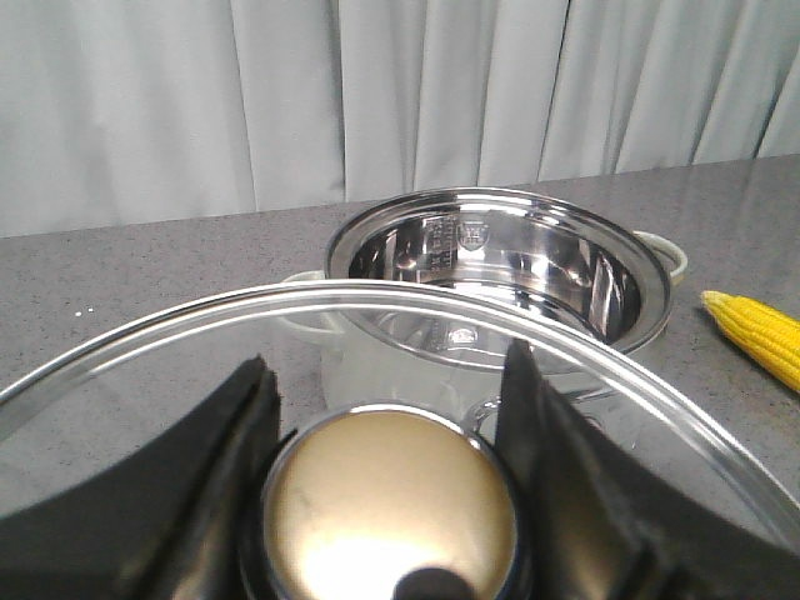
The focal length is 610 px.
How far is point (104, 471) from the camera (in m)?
0.078
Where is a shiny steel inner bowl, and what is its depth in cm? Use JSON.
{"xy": [529, 250], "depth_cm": 52.1}
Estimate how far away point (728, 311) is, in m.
0.561
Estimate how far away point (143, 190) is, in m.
0.733
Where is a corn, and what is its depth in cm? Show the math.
Location: (765, 331)
Edges: (744, 350), (776, 310)
Span in pixels = √((776 − 744)² + (350 − 310)²) = 51 px
Real span ≈ 4.4 cm
Distance from the camera = focal length × real span ÷ span in pixels = 610 × 4.4 ÷ 51 = 52.6 cm
